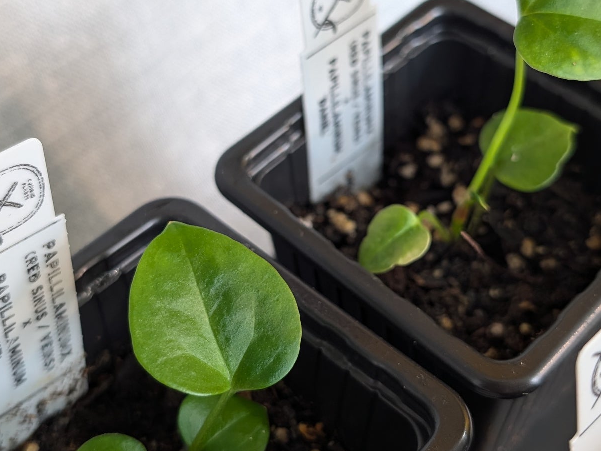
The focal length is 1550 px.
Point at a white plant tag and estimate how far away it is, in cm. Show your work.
Location: (13, 293)
Opposite edges: (0, 154), (28, 434)
Size in the image = √((28 - 0)² + (434 - 154)²) = 281 px
True size ≈ 4.9 cm
Depth = focal length × true size / size in the image = 1550 × 4.9 / 281 = 27.0 cm
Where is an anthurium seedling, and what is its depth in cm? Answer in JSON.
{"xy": [213, 340], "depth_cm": 25.7}
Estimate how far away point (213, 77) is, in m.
0.377
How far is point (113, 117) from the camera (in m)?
0.356
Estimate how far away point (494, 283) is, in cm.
32.9
